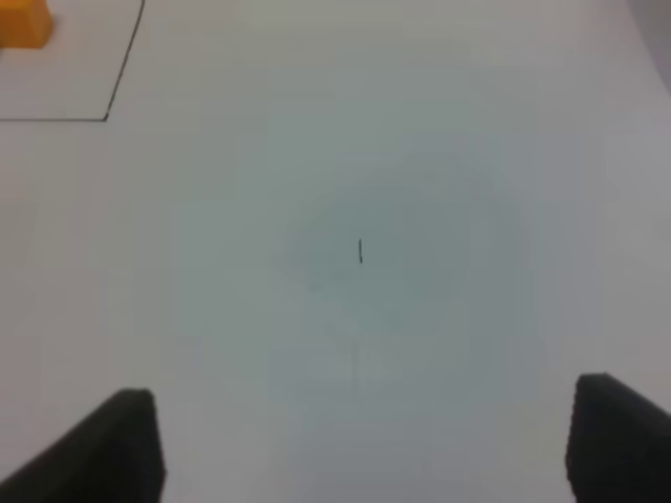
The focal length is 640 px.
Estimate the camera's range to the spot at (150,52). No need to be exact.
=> 0.58 metres
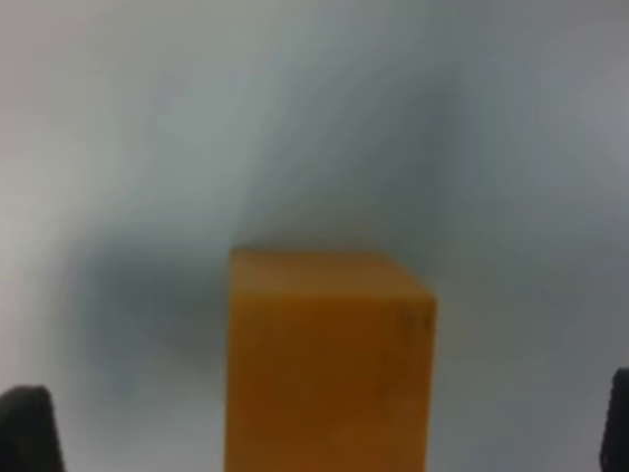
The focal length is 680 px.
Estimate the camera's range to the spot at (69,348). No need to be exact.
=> 0.16 metres
